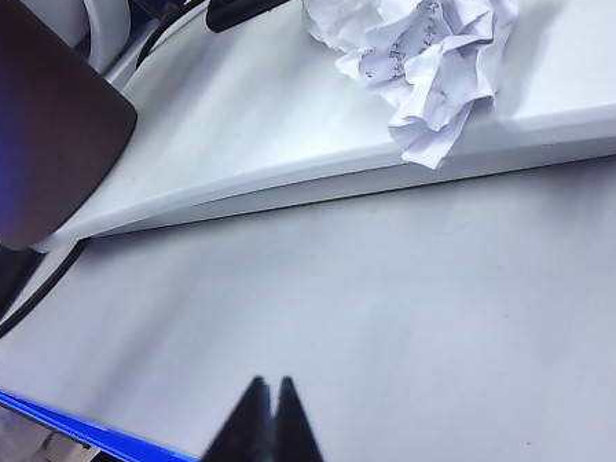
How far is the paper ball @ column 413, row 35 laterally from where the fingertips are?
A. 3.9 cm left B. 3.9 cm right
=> B
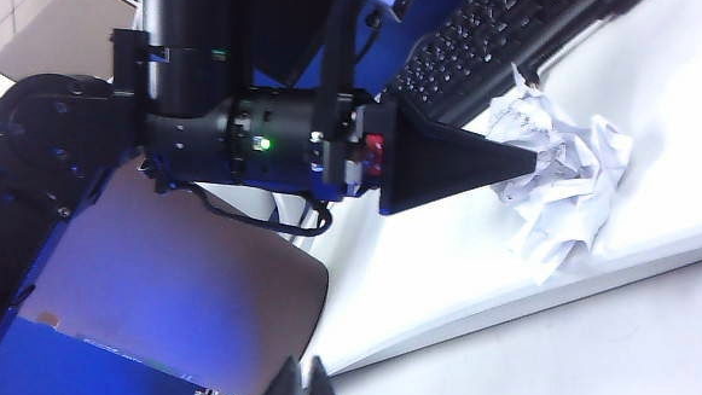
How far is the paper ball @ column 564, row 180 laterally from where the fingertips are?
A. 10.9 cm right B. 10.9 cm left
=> A
